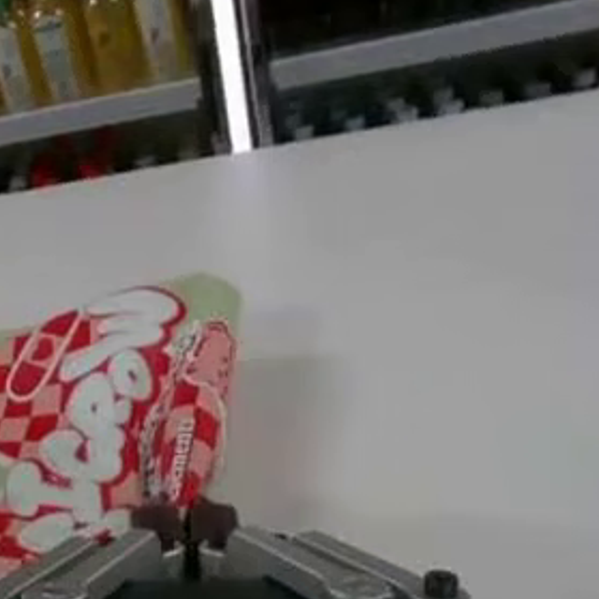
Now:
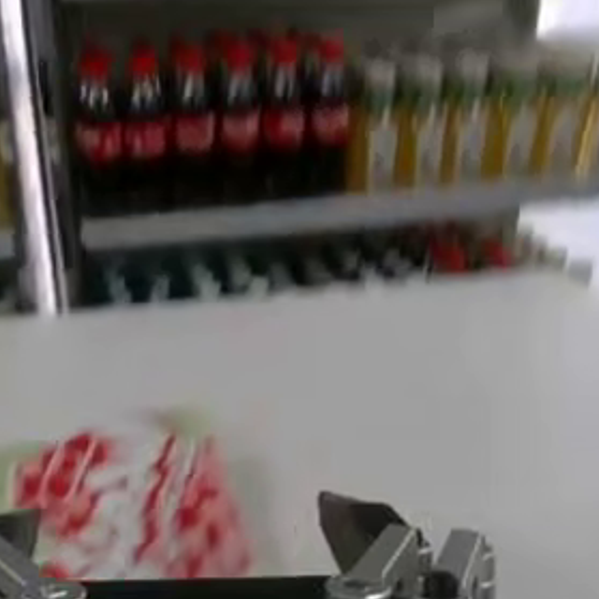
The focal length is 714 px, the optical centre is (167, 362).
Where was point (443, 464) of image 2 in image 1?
out of view
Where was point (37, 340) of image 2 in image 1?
[306, 164]
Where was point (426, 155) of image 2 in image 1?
out of view
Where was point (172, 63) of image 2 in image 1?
out of view
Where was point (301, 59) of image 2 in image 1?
out of view
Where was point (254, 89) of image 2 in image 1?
out of view
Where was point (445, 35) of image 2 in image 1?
out of view
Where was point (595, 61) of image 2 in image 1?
out of view
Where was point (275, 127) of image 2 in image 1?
out of view
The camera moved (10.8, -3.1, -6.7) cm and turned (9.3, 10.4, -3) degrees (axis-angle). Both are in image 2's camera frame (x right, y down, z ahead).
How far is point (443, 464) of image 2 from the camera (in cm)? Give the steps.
In image 1: out of view, so can't triangulate
Depth by eye ~ 37.3 cm
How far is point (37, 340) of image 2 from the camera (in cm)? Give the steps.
In image 1: (306, 164)
Lens distortion: small
Corrected for the turn = (306, 164) rotated by (-9.3, -10.4, 3) degrees = (179, 291)
Disparity in x = 179 - 37 = 142 px
Pixels from centre = 179 - 167 = 12 px
Depth = (focal length * move right - pixels from centre * move ahead) / disparity = (714 * 10.8 - 12 * (-6.7)) / 142 = (7711.2 - (-80.4)) / 142 = 7791.6 / 142 = 54.9 cm
